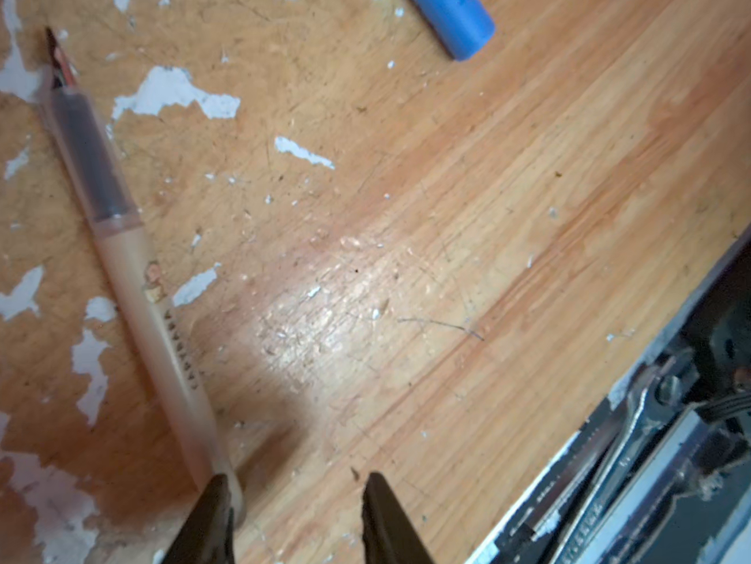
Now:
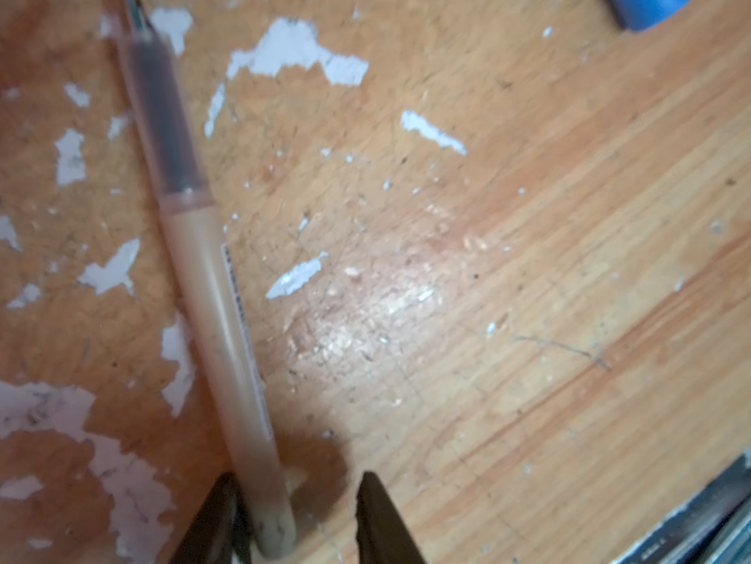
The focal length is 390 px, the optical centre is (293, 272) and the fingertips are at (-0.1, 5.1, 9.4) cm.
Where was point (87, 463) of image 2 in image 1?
[7, 480]
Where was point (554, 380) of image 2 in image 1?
[436, 353]
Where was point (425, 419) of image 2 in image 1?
[327, 401]
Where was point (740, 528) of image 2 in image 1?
[612, 462]
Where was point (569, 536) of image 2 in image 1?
[469, 489]
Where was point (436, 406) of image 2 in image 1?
[335, 387]
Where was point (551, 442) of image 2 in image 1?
[441, 408]
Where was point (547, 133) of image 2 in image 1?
[402, 145]
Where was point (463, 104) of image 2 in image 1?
[327, 127]
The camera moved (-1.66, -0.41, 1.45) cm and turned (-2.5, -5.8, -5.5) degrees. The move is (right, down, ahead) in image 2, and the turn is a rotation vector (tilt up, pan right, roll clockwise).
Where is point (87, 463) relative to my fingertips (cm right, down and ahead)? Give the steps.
Match in image 1: (7, 480)
Lens distortion: small
Corrected for the turn = (7, 480) rotated by (2.5, 5.8, 5.5) degrees = (53, 422)
Parallax in y = 422 - 463 = -41 px
Pixels from centre = 422 - 272 = 150 px
Depth = (focal length · move down - pixels from centre · move ahead) / parallax = (390 · (-0.41) - 150 · 1.45) / (-41) = (-159.9 - 217.5) / (-41) = -377.4 / (-41) = 9.2 cm
Right of the camera ≈ -4.9 cm
Down from the camera ≈ 4.2 cm
From the fingertips = (right, down, depth) - fingertips = (-4.9, 4.2, 9.2) - (-0.1, 5.1, 9.4) = (-4.8, -0.9, -0.2) cm
Between the fingers? maybe
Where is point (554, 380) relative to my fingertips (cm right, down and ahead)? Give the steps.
Match in image 1: (436, 353)
Lens distortion: small
Corrected for the turn = (436, 353) rotated by (2.5, 5.8, 5.5) degrees = (473, 354)
Parallax in x = 473 - 554 = -81 px
Pixels from centre = 473 - 293 = 180 px
Depth = (focal length · move right - pixels from centre · move ahead) / parallax = (390 · (-1.66) - 180 · 1.45) / (-81) = (-647.4 - 261) / (-81) = -908.4 / (-81) = 11.2 cm
Right of the camera ≈ 7.5 cm
Down from the camera ≈ 2.9 cm
From the fingertips = (right, down, depth) - fingertips = (7.5, 2.9, 11.2) - (-0.1, 5.1, 9.4) = (7.6, -2.2, 1.8) cm
Between the fingers? no
